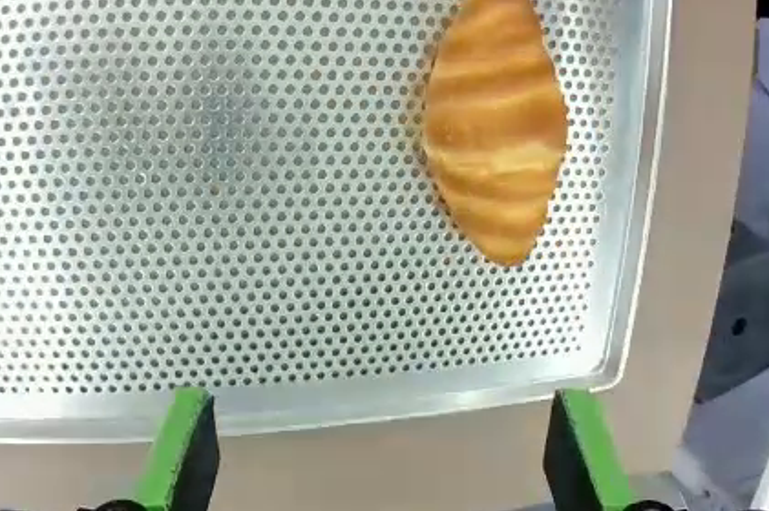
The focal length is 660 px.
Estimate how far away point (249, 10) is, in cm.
29.5
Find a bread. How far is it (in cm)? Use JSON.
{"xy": [494, 123], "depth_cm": 29.3}
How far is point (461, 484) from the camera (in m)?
0.41
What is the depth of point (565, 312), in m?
0.39
